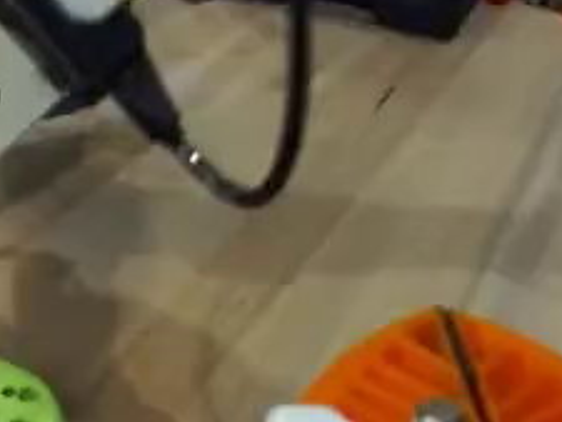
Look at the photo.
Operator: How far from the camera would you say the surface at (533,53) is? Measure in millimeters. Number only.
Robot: 805
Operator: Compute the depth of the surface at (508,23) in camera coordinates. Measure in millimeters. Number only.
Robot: 865
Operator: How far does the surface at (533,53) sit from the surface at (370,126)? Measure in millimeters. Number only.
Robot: 221
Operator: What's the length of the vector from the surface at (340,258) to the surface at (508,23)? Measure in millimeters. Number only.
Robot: 435
